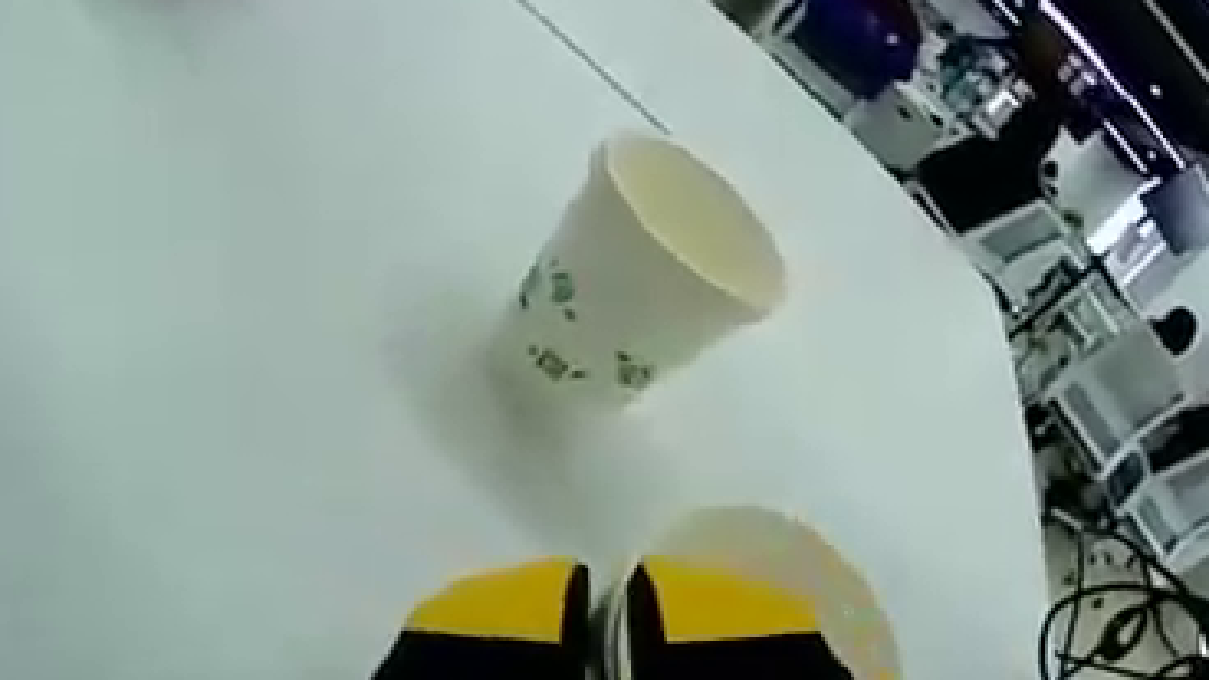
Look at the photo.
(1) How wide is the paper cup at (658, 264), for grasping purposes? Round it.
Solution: around 6 centimeters
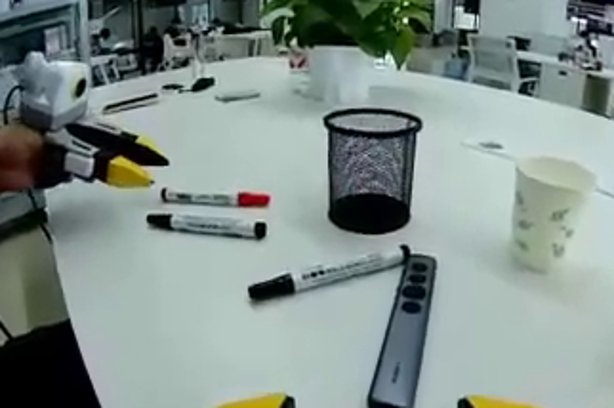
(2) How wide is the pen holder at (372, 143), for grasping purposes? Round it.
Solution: around 8 centimeters
